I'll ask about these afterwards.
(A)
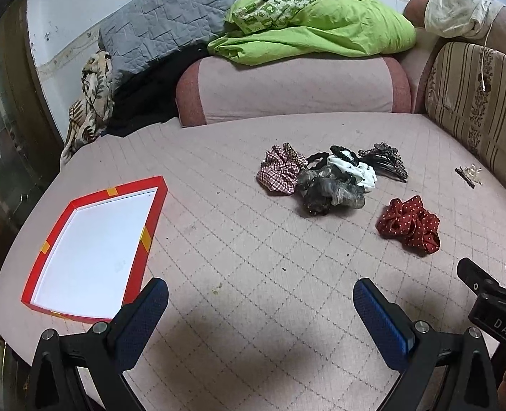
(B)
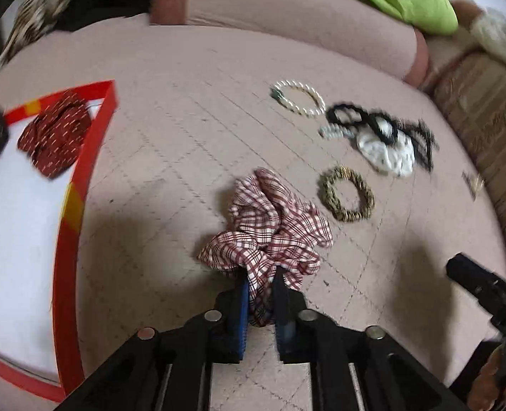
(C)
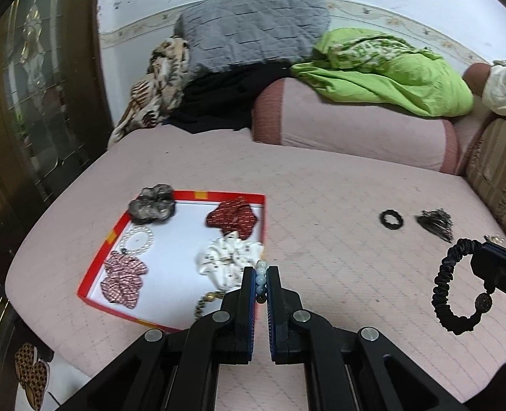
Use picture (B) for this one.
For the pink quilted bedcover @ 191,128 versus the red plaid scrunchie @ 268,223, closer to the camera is the red plaid scrunchie.
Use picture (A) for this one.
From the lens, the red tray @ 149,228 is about 29.0 centimetres away.
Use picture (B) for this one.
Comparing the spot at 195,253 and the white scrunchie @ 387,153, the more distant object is the white scrunchie @ 387,153.
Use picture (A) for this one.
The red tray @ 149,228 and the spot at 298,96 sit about 54.9 centimetres from each other.
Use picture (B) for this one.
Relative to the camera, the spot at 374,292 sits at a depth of 15.4 centimetres.
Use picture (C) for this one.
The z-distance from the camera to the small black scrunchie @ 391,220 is 40.0 centimetres.
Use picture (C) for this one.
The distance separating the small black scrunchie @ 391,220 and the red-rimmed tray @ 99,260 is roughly 56.4 centimetres.
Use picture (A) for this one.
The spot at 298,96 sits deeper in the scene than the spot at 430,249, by 39.5 centimetres.
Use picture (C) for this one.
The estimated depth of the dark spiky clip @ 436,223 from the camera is 35.2 centimetres.
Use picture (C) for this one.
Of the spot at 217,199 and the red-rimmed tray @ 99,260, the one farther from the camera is the spot at 217,199.
